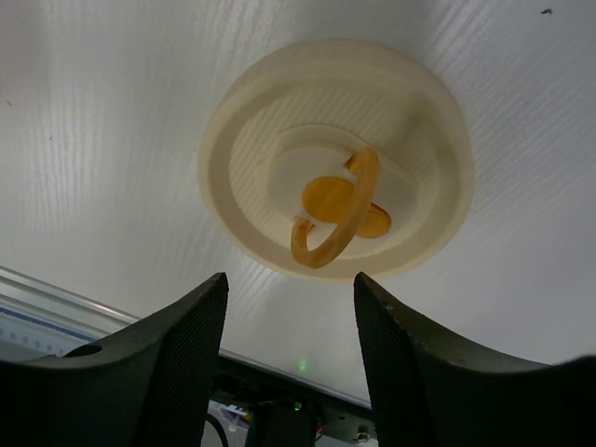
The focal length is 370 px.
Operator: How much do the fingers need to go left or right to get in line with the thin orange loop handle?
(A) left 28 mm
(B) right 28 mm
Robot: B
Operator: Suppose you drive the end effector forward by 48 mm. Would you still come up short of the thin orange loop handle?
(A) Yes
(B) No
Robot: B
